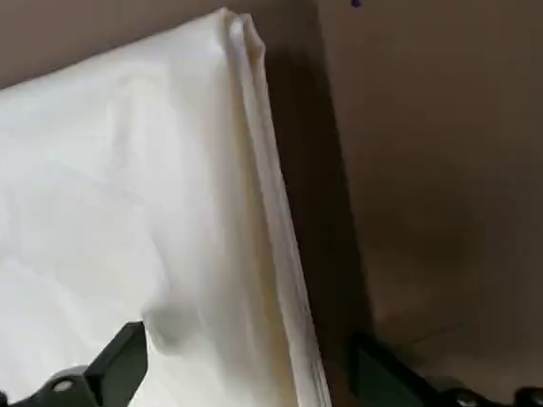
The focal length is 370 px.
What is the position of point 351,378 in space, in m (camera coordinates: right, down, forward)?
(0.029, 0.064, 0.133)

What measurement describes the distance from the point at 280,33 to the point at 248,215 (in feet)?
0.18

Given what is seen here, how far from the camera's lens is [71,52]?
0.439 ft

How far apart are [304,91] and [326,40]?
0.02 meters

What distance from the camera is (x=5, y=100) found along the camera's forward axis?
0.14m

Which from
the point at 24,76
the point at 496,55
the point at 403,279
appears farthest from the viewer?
the point at 24,76

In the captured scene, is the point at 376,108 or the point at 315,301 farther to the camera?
the point at 315,301

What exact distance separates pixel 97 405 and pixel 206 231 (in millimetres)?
55

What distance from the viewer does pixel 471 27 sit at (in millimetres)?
94

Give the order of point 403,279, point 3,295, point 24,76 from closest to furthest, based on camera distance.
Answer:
1. point 403,279
2. point 24,76
3. point 3,295

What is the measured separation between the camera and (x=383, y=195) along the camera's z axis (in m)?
0.11

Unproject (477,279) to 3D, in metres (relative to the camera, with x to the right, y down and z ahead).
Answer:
(0.063, 0.023, 0.111)

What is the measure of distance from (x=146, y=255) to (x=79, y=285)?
0.04 meters

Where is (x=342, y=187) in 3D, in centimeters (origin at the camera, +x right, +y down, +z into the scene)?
(2.3, -0.5, 11.7)

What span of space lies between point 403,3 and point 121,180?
0.11 metres

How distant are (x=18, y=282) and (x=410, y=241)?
17.1 cm

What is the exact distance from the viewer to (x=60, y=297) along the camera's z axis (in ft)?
0.53

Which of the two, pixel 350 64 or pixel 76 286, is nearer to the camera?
pixel 350 64

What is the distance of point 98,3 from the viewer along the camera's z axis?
0.410 feet

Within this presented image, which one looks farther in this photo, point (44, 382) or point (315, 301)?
point (44, 382)

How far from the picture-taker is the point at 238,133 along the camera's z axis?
0.10 meters

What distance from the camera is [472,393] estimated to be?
95 millimetres

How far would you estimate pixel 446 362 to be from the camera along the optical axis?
0.12m
